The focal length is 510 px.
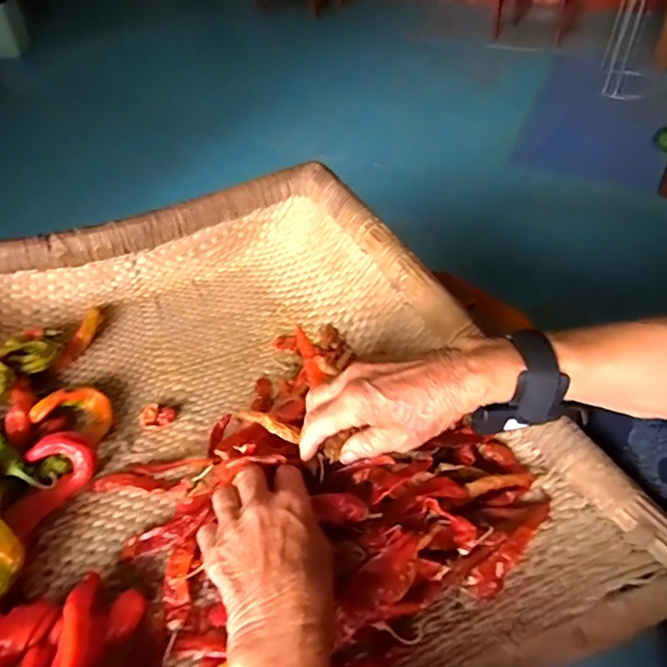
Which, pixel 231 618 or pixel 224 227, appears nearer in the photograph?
pixel 231 618

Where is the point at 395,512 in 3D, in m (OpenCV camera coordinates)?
(0.048, 0.137, 0.406)

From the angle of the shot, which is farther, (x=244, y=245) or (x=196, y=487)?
(x=244, y=245)

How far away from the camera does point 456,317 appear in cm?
54.1

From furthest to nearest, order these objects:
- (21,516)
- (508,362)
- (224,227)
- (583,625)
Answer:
1. (224,227)
2. (21,516)
3. (583,625)
4. (508,362)

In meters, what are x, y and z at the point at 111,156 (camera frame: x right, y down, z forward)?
(-0.941, -0.759, 2.134)

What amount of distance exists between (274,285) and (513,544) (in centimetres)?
44.9

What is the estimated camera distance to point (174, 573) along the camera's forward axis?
42.4cm

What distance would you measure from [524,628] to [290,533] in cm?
19.9

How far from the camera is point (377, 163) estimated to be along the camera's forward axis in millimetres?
1983

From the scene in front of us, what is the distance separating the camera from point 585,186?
1.711 m

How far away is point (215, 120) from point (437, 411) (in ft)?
7.305

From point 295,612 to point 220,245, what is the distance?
0.532 m

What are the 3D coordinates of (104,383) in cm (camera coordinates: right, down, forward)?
(-26.2, 5.4, 59.9)

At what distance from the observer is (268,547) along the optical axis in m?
0.329

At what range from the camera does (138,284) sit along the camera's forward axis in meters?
0.699

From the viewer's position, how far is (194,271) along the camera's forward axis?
2.385 ft

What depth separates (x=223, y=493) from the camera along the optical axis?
380 mm

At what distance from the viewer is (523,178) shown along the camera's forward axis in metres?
1.806

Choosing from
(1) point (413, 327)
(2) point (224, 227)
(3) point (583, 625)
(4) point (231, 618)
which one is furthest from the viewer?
(2) point (224, 227)

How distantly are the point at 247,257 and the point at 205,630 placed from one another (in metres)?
0.489

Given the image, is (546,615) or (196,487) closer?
(546,615)

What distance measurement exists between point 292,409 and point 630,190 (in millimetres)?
1662
